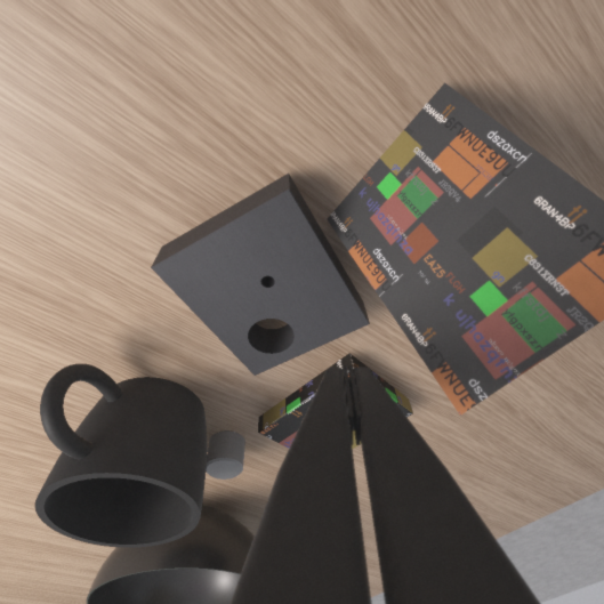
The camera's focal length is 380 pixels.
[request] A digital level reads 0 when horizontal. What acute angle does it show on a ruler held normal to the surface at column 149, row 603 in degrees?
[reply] 16
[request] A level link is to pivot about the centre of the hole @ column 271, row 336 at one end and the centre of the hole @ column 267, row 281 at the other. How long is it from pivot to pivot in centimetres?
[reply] 3.7
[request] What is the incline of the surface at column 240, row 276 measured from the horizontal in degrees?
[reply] 0
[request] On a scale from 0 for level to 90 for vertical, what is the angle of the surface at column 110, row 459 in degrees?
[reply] 89
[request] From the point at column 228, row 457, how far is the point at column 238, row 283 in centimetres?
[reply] 15.2
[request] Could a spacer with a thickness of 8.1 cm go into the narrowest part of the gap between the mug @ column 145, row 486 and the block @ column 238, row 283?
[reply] No.
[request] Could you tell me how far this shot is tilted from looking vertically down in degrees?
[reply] 36
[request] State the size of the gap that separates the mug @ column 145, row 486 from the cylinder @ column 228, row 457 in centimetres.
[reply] 0.8
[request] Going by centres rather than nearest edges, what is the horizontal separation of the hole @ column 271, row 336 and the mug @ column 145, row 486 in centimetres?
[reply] 12.4
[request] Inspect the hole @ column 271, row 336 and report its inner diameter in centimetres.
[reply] 2.6
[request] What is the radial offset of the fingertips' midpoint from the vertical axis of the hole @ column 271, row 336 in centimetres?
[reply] 4.4
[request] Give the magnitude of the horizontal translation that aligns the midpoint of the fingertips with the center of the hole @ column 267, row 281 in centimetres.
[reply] 3.4
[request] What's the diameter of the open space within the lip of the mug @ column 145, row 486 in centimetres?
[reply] 7.9
